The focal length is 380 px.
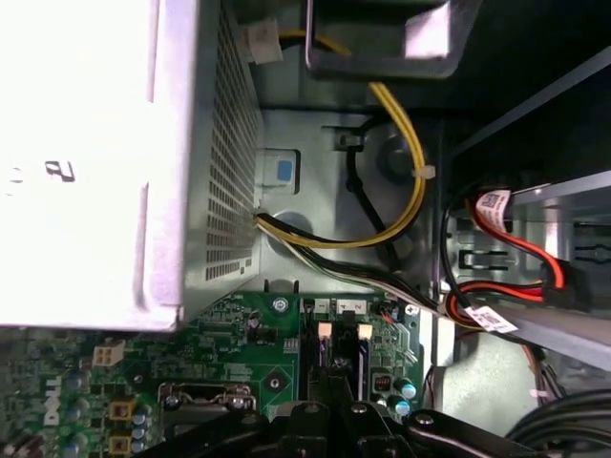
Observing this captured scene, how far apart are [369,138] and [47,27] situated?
0.18 metres

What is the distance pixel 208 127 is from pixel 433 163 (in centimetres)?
16.9

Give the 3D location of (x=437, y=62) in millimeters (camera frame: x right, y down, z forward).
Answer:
(27, -34, 75)

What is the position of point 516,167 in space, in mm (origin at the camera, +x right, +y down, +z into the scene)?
(87, -28, 154)

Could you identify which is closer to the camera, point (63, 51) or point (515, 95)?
point (63, 51)

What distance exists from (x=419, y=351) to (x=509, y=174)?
0.377ft

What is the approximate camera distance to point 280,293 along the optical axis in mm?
211

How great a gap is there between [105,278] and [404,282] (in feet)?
0.54

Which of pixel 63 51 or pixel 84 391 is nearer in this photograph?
pixel 63 51

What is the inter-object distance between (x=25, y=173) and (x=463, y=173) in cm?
19.3

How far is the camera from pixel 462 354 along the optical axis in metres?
0.23

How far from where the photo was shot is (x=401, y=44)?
3.23 inches

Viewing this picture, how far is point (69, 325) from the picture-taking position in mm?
70

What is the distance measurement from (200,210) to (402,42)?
0.187ft

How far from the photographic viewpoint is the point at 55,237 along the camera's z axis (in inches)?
2.74

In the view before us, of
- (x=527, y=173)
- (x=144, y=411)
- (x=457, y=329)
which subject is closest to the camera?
(x=527, y=173)

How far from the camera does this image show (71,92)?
0.07 m

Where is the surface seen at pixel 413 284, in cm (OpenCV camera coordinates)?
(6.4, 3.0, 22.2)

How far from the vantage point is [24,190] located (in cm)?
7.0

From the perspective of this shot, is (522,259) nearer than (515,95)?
No

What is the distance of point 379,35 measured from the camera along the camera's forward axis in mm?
83

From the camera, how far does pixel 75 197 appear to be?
7.0 cm

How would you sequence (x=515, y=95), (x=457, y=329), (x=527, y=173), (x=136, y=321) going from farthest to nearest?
(x=457, y=329) > (x=515, y=95) > (x=527, y=173) > (x=136, y=321)
